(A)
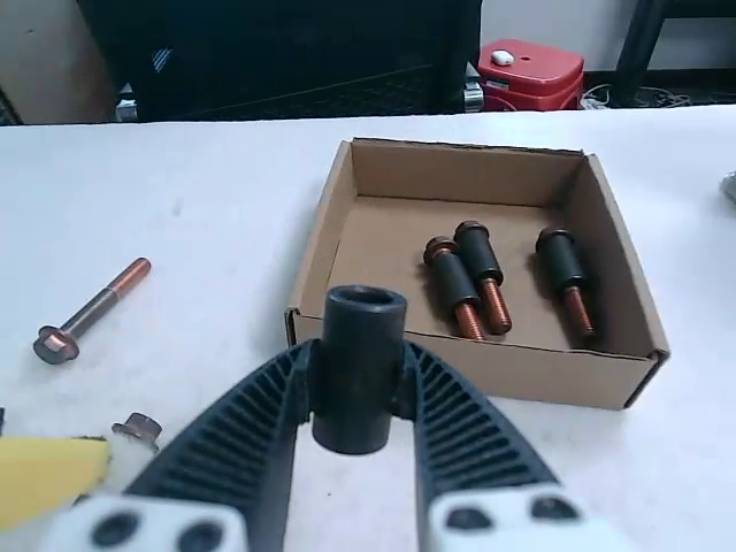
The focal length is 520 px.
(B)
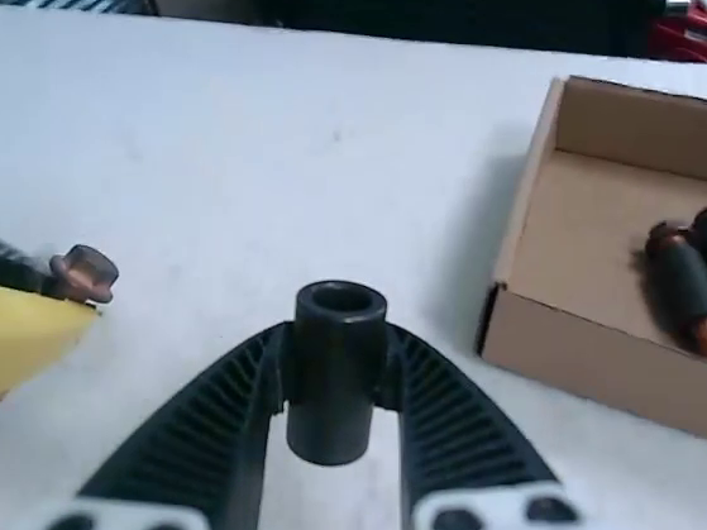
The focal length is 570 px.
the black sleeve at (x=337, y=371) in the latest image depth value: 12.1 centimeters.
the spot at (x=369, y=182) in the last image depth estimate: 30.1 centimeters.
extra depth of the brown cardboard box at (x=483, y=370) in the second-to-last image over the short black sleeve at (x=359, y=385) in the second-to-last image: 10.4 centimeters.
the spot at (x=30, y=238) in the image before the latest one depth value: 32.5 centimeters.
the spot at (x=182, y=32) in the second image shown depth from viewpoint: 43.1 centimeters.
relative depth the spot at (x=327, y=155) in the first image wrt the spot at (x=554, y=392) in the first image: 17.0 centimeters.
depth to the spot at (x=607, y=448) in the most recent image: 19.7 centimeters.
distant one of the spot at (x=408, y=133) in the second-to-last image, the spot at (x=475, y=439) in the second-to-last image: The spot at (x=408, y=133) in the second-to-last image.
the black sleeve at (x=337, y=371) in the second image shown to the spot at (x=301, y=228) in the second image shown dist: 16.3 centimeters.
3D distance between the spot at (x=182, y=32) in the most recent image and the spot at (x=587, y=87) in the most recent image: 29.8 centimeters.
